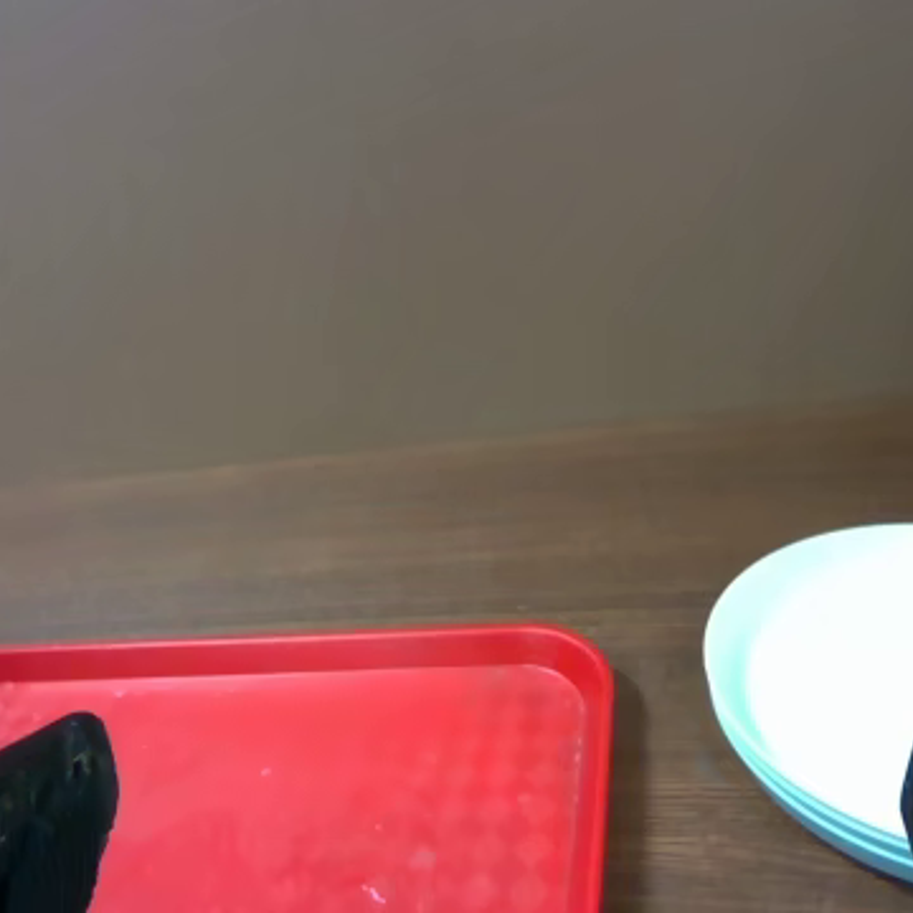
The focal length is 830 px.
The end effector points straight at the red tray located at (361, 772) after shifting 6 cm to the left and 19 cm down.
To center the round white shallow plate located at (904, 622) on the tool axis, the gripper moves 17 cm to the right and 15 cm down.
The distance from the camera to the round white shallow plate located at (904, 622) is 36 cm.
